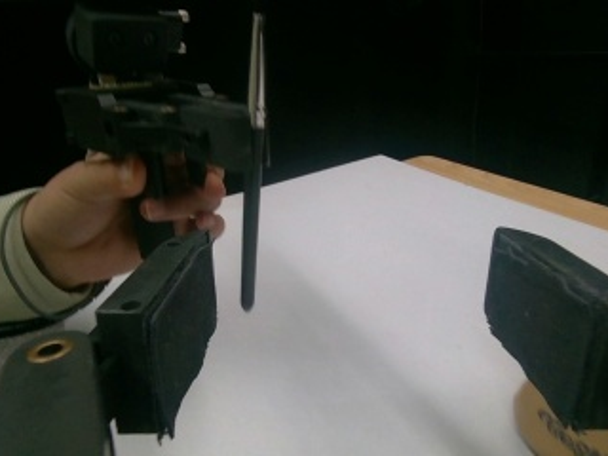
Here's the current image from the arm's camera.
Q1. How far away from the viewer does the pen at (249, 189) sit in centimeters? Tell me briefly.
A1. 18.1 cm from the camera.

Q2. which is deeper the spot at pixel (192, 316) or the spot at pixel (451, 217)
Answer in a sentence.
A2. The spot at pixel (451, 217) is the more distant one.

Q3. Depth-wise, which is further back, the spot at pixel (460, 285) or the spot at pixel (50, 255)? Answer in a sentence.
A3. The spot at pixel (460, 285) lies farther out.

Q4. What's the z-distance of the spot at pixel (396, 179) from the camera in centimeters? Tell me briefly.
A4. 62.3 cm.

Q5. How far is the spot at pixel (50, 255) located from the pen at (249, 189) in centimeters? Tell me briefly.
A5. Approximately 17.5 cm.

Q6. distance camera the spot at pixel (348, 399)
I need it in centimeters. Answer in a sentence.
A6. It's 26.4 cm away.

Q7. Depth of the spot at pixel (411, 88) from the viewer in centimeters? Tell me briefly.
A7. 152.1 cm, roughly.

